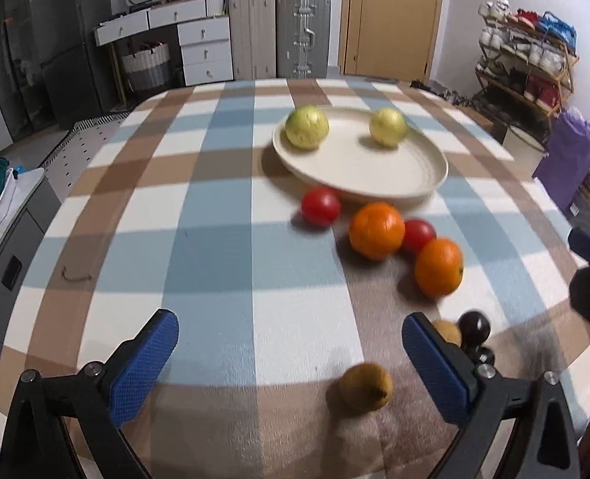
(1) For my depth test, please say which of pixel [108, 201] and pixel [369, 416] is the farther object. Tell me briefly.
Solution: Pixel [108, 201] is the farther one.
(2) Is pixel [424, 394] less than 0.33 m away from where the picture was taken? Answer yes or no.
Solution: yes
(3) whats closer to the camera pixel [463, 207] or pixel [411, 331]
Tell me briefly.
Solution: The closer one is pixel [411, 331].
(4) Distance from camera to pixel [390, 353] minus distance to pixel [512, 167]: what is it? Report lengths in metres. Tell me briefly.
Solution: Looks like -0.178 m.
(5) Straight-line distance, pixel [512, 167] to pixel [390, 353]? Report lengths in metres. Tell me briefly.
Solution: Roughly 0.403 m.
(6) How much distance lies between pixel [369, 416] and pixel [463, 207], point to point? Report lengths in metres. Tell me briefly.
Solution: They're about 0.230 m apart.
